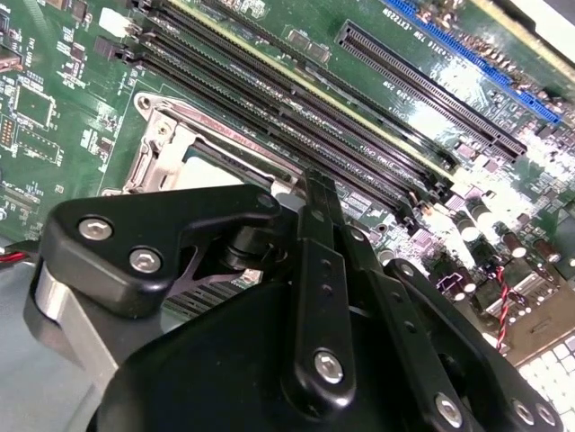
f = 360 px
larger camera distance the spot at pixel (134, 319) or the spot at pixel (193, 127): spot at pixel (193, 127)
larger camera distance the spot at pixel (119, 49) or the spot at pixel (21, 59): spot at pixel (21, 59)
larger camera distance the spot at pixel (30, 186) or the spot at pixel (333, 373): spot at pixel (30, 186)
